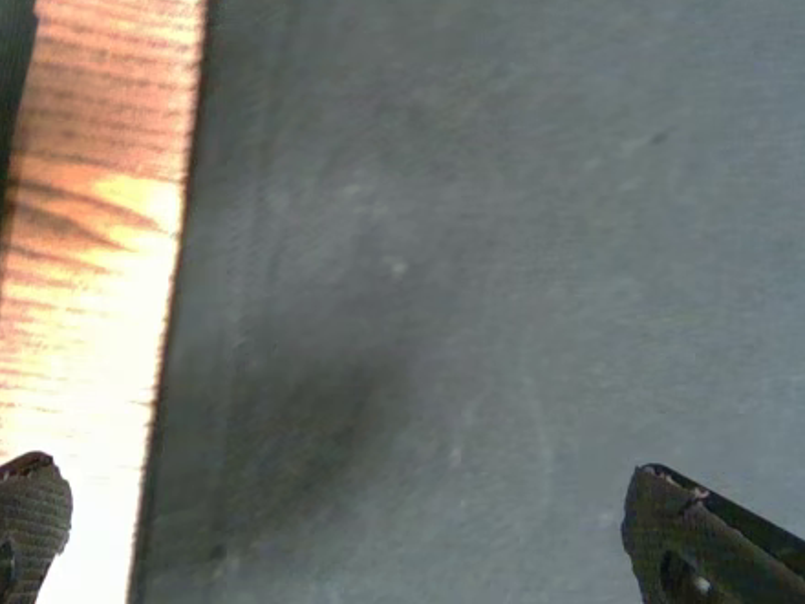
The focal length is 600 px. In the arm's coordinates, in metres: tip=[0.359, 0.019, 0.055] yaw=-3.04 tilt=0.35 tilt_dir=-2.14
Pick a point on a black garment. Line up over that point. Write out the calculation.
Black garment: at (553, 273)
Going straight down, the gripper lands at: (288, 360)
Offset right in the picture ≈ 0.076 m
Offset up in the picture ≈ 0.021 m
Picture right, in the arm's axes = (cos(yaw), sin(yaw)) = (cos(-3.04), sin(-3.04)) = (-0.995, -0.101)
Picture up, in the arm's axes = (-sin(yaw), cos(yaw)) = (0.101, -0.995)
Move = offset right · picture right + offset up · picture up = 0.076 · (-0.995, -0.101) + 0.021 · (0.101, -0.995) = (-0.073, -0.029) m
New position = tip + move = (0.359, 0.019) + (-0.073, -0.029) = (0.286, -0.010) m
Length of the move = √((-0.073)² + (-0.029)²) = 0.079 m
Lined up before moving (within 0.02 m)? 0.079 ≥ 0.02, so no
